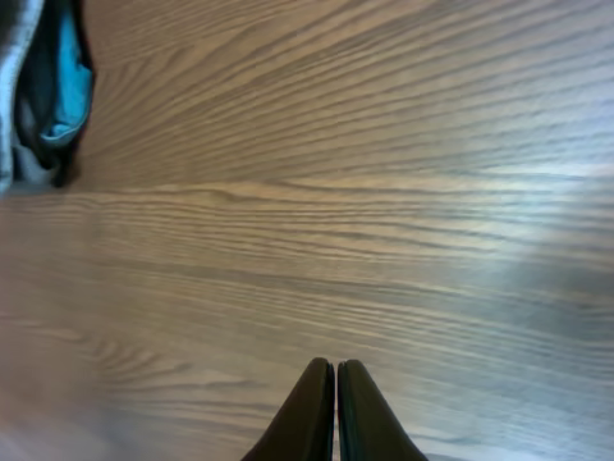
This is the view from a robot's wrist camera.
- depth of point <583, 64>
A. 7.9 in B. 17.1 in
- A
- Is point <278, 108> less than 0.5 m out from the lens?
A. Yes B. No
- A
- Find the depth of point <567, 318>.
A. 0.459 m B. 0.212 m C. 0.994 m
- B
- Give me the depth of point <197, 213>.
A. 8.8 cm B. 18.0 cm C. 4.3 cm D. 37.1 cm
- D
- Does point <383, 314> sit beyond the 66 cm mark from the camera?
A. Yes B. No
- B
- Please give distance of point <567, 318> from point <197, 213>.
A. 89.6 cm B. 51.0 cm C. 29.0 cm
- C
